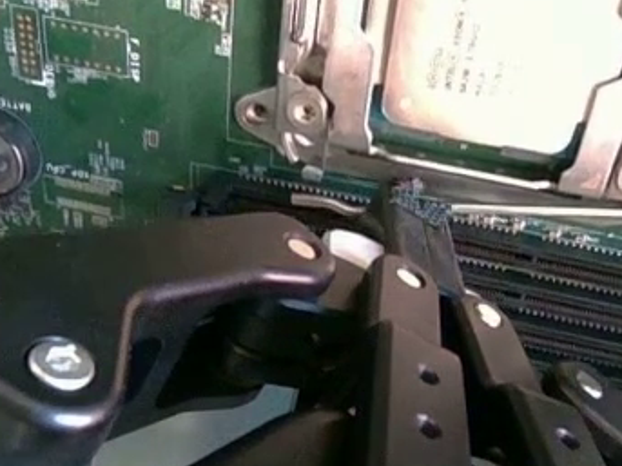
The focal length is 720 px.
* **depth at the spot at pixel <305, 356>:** 11 cm
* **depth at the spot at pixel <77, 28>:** 16 cm
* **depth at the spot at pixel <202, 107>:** 16 cm
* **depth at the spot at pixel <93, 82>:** 17 cm
